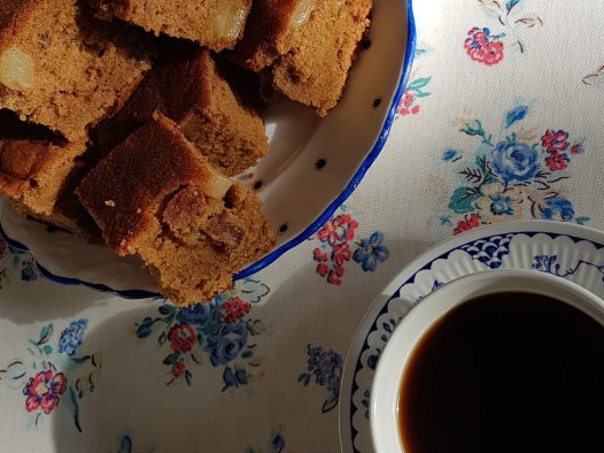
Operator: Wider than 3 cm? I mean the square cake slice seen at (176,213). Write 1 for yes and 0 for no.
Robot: 1
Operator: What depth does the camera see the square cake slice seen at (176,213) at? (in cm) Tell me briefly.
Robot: 39.7 cm.
